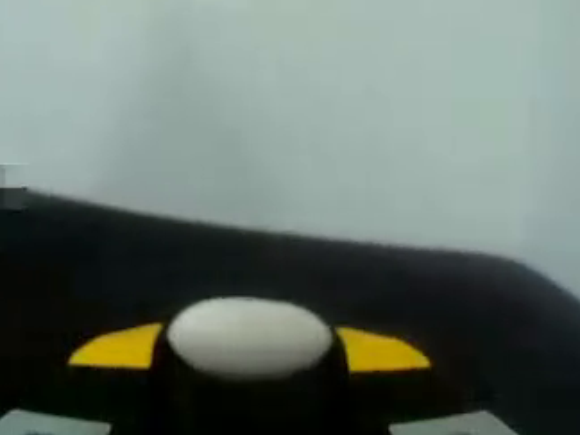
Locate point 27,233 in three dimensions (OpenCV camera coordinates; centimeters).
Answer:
(-28.8, 2.9, 34.9)

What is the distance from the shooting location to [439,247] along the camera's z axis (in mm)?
546

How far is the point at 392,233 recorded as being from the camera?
0.545m

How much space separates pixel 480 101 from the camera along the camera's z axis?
489mm

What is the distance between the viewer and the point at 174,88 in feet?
1.654

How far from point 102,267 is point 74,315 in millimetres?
95

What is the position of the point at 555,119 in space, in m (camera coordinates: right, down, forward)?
(0.379, -0.119, 0.426)

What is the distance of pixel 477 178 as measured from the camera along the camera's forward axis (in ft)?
1.700

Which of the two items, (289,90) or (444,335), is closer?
(444,335)

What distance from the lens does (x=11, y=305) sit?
8.32 inches

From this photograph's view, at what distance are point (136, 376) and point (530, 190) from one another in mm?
584

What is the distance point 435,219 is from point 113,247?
0.436 metres

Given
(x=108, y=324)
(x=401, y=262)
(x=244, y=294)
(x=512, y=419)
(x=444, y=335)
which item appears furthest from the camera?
(x=401, y=262)

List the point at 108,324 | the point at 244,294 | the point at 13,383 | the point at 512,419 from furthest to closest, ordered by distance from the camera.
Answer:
the point at 244,294 → the point at 108,324 → the point at 512,419 → the point at 13,383

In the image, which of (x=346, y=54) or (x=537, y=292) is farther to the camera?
(x=346, y=54)

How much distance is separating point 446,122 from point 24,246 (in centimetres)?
55.2

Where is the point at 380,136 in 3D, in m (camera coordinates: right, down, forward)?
(0.127, -0.109, 0.510)

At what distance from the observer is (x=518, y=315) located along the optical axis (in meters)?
0.313

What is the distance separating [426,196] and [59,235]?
0.486m

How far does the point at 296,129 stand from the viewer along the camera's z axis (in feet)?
1.682

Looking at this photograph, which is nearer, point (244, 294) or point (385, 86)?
point (244, 294)

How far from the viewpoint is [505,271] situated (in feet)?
1.473

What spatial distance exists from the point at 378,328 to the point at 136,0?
1.781ft
